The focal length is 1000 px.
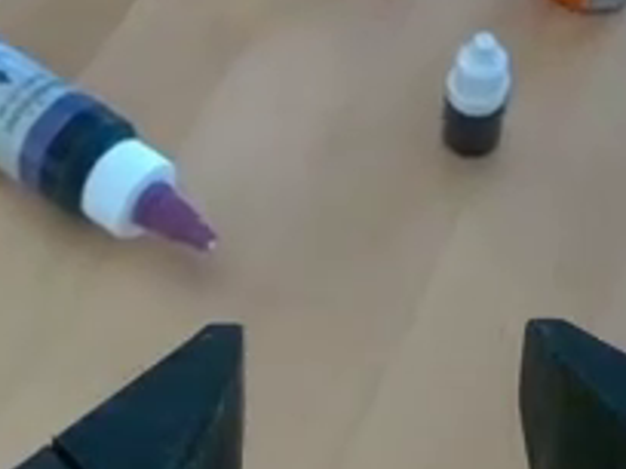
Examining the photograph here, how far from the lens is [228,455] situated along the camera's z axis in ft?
0.302

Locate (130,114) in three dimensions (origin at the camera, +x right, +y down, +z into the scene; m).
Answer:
(-0.063, -0.041, 0.338)

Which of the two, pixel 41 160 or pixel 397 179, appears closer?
pixel 41 160

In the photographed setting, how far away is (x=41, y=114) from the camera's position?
29.7cm

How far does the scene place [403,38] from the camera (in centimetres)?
35.2

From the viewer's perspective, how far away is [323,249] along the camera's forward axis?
31.1cm

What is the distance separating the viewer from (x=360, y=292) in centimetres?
30.3

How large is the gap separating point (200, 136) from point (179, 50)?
1.53 inches

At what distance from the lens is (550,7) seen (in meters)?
0.356

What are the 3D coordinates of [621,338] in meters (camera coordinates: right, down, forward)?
(0.089, 0.030, 0.294)

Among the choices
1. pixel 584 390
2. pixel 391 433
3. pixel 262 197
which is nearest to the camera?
pixel 584 390

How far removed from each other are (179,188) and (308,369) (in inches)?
2.98

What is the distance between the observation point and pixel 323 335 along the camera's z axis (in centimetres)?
29.7

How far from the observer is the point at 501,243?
1.020 ft

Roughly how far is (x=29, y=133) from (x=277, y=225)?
0.082 metres

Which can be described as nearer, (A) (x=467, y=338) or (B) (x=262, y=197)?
(A) (x=467, y=338)

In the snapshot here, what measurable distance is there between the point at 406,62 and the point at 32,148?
5.21 inches

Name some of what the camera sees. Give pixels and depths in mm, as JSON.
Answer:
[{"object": "purple bottle", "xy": [41, 139], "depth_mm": 295}]
